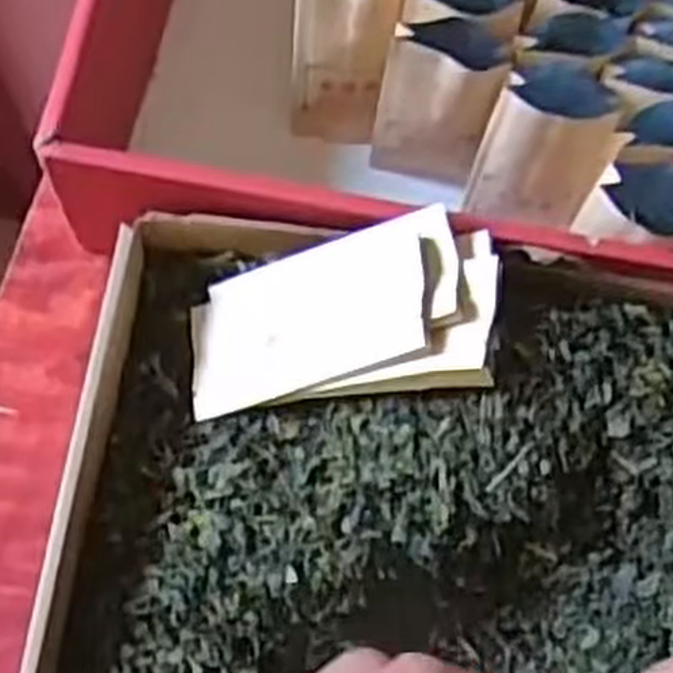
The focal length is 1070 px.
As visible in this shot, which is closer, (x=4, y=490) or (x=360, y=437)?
(x=360, y=437)

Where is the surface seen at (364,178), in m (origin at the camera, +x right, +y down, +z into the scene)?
(0.014, -0.078, 0.539)

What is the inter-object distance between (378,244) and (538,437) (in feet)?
0.321

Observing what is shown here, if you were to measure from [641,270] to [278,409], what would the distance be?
158mm

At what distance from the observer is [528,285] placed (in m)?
0.430

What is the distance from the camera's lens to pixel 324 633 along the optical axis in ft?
1.392

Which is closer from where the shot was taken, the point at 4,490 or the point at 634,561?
the point at 634,561

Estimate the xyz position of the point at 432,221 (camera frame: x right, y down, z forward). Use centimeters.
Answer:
(3.7, -4.4, 42.0)

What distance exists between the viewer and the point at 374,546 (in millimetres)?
403

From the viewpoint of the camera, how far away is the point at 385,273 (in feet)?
1.368

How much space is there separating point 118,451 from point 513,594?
0.571 ft

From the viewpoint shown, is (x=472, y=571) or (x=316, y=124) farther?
(x=316, y=124)

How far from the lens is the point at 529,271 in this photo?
1.413ft

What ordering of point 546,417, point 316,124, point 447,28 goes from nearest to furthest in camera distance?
point 546,417 → point 447,28 → point 316,124

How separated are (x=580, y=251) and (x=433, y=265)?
0.205 ft

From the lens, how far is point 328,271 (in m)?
0.434

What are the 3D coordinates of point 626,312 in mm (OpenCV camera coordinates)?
(121, -10, 449)

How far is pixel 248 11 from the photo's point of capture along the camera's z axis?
1.936 feet

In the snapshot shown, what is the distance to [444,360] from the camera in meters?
0.393

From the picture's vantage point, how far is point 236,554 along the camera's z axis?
1.367ft

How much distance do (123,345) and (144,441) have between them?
0.041 m

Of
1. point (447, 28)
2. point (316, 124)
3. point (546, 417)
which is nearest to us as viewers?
point (546, 417)

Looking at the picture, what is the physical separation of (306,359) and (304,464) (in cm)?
4.2
